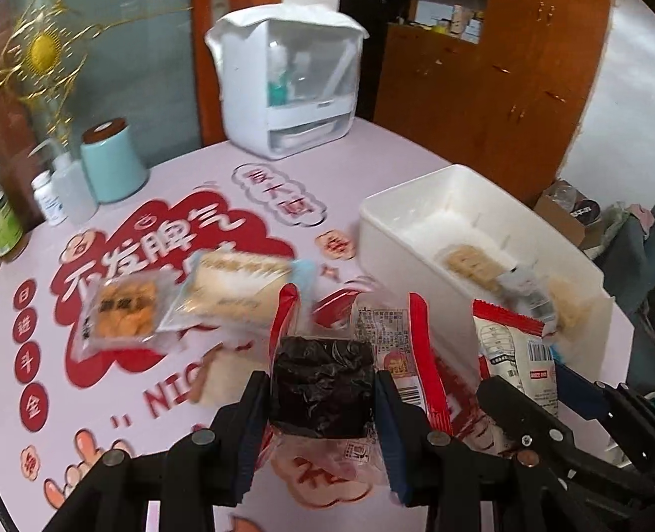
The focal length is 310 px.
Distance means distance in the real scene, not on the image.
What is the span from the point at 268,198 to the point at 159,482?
0.462 m

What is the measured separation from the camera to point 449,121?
1795 millimetres

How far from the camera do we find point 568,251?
0.354m

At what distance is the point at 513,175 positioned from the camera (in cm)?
162.0

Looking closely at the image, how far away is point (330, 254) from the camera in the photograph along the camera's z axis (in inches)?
15.87

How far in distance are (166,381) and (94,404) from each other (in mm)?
91

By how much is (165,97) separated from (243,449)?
27.08 inches

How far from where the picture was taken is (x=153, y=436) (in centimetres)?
21.9

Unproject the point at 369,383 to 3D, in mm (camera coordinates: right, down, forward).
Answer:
(16, 43, 108)

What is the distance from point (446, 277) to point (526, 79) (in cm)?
178.8

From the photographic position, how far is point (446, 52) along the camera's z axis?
5.016 ft

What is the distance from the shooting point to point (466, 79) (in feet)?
5.045

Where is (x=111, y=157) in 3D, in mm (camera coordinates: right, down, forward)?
(-361, -198, 408)

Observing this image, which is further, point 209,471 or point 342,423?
point 342,423

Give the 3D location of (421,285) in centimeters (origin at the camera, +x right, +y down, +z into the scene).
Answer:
(9.8, 1.8, 30.9)

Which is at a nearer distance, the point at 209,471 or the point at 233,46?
the point at 209,471

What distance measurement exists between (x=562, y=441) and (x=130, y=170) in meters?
0.633

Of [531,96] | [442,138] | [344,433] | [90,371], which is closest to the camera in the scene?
[344,433]

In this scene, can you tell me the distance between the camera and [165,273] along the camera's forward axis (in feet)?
1.043

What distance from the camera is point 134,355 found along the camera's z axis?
0.273 m

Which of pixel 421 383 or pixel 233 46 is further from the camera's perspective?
pixel 233 46

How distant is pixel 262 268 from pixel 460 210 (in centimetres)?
34.9

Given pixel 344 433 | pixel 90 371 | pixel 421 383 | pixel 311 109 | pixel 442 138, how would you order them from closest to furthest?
pixel 344 433 < pixel 421 383 < pixel 90 371 < pixel 311 109 < pixel 442 138
